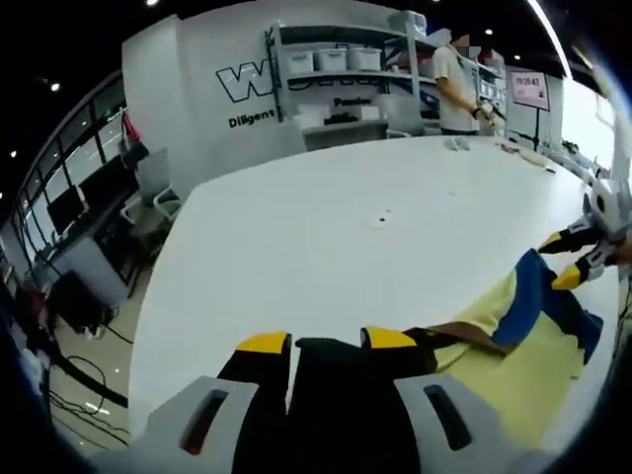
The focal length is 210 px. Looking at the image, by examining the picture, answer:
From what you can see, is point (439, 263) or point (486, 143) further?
point (486, 143)

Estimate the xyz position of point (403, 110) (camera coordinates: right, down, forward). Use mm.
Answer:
(868, -1331, 1787)

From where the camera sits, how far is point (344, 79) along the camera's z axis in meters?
2.051

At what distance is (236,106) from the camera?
187.4 centimetres

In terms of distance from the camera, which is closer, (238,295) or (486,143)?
(238,295)

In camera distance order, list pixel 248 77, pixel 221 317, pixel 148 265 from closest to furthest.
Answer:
pixel 221 317 < pixel 148 265 < pixel 248 77

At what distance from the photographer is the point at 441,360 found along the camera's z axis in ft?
0.538

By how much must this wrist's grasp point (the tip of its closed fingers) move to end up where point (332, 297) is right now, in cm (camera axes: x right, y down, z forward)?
(1.7, 2.8, 13.6)

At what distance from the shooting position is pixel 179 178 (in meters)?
1.838

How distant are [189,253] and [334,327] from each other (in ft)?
1.103

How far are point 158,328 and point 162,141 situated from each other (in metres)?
2.241

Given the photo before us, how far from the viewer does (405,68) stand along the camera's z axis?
1.969 meters

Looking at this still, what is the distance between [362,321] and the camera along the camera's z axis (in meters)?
0.227

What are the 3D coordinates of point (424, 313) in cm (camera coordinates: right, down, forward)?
(12.5, 9.3, 21.9)

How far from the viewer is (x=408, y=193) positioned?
0.456m

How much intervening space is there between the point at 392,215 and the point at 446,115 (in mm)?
1303

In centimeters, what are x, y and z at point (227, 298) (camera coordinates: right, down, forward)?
(-13.6, 9.0, 27.5)

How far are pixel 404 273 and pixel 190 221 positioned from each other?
530mm

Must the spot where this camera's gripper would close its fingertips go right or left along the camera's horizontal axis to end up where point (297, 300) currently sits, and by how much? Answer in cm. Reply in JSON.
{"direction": "left", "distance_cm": 2.7}

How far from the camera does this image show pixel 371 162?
65.3 centimetres

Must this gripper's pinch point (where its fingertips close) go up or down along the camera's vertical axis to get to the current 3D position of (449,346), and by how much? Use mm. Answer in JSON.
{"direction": "down", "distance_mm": 68}

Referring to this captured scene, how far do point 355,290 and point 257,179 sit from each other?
54.2 centimetres

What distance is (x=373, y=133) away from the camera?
7.749 ft

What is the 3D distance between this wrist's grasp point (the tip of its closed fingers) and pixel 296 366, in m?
0.101

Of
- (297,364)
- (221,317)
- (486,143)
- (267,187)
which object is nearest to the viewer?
(297,364)

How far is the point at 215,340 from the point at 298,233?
0.232m
